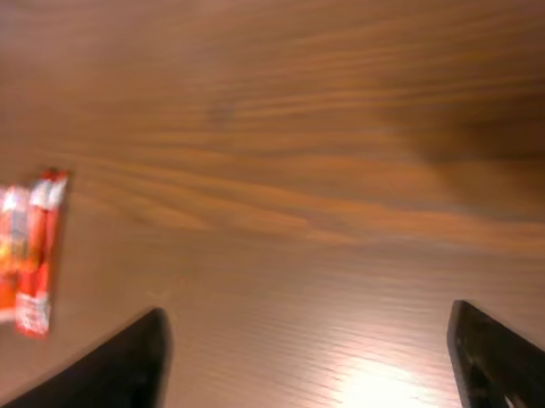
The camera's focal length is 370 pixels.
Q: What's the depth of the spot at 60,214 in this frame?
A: 36.2 centimeters
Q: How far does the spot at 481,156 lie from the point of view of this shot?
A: 17.2 centimeters
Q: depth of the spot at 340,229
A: 21.0 centimeters
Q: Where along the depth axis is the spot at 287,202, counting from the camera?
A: 23.0 centimeters
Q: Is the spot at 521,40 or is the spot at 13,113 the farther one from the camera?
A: the spot at 13,113
